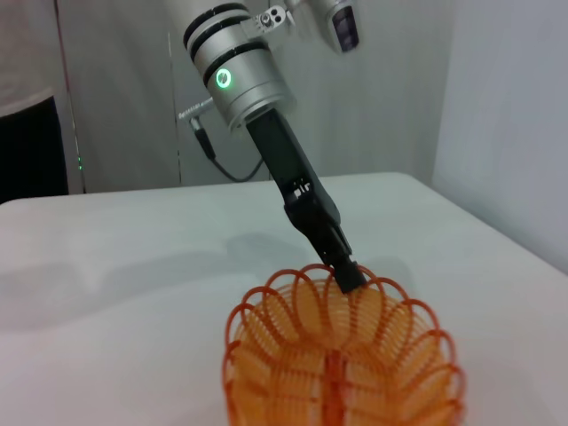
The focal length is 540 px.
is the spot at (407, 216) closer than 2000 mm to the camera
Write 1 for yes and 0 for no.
1
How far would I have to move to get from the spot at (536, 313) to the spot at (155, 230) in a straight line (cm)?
The distance is about 41 cm.
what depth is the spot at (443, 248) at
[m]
It's roughly 0.62 m from the lens.
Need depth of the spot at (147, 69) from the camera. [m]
1.71 m.
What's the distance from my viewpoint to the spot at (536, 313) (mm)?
It's about 504 mm away.
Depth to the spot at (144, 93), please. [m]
Depth: 1.74 m.
